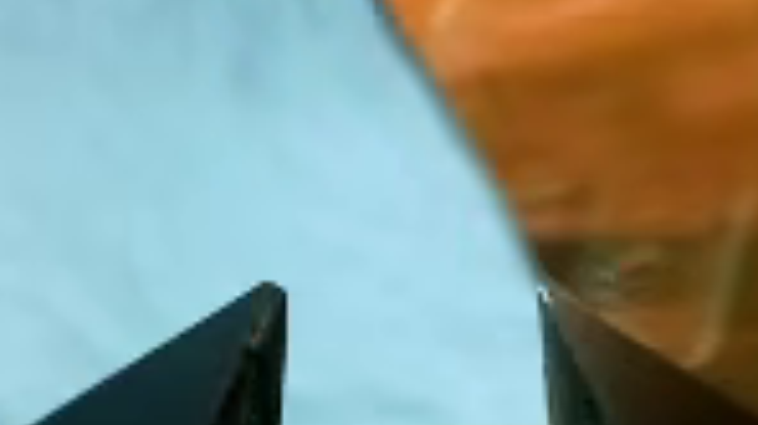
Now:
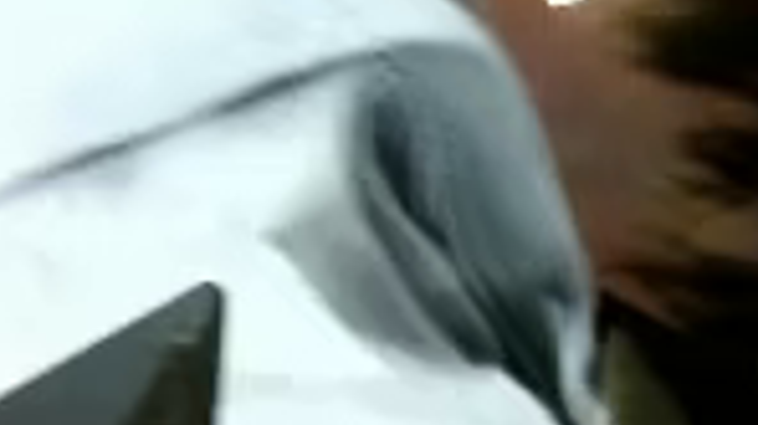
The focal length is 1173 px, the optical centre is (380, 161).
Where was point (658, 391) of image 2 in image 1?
on the gripper
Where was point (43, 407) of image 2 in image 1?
on the gripper
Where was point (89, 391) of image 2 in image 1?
on the gripper
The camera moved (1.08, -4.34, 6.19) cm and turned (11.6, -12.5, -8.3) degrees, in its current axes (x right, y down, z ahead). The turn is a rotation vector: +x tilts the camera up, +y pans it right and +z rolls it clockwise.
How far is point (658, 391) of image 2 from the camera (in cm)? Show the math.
Match in image 1: it moves with the camera, so can't triangulate
Depth ≈ 13.6 cm
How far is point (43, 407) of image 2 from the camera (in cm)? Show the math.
Match in image 1: it moves with the camera, so can't triangulate
Depth ≈ 12.2 cm
